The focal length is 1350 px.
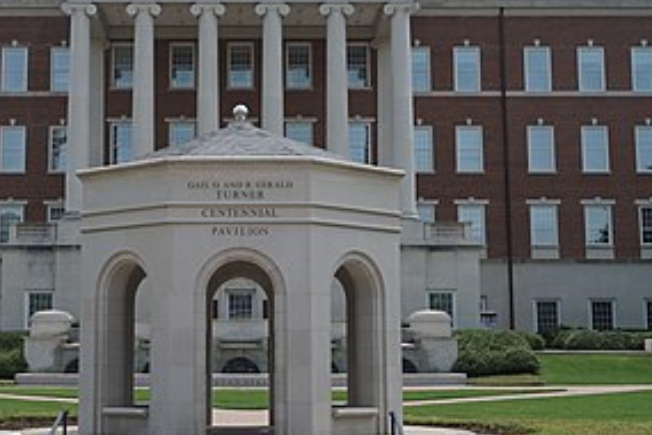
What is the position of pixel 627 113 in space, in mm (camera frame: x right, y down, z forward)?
(16081, -5596, 73117)

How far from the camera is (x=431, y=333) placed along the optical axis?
4741 centimetres

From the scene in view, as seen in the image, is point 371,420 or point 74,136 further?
point 74,136

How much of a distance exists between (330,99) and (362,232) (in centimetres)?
3783

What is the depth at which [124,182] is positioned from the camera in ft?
84.7

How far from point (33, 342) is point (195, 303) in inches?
898

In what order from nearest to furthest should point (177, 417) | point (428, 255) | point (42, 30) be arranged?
point (177, 417) → point (428, 255) → point (42, 30)

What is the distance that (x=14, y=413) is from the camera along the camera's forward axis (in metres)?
29.8

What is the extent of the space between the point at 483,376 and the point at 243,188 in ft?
79.1

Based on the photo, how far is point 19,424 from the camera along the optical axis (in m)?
27.4

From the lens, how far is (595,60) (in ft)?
241

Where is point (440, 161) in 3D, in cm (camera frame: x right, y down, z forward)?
(605, -300, 7220)

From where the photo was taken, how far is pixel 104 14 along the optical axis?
63928 mm

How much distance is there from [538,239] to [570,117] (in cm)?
679

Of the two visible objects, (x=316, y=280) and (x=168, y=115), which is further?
(x=168, y=115)

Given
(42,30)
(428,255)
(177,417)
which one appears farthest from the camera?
(42,30)

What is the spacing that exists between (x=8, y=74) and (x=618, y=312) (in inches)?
1362

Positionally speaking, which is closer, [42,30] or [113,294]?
[113,294]

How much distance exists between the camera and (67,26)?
235ft

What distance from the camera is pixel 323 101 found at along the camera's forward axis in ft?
230

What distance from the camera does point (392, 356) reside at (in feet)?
85.7

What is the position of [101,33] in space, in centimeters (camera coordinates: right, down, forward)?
(-1110, -911, 6601)

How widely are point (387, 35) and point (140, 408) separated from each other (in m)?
43.4
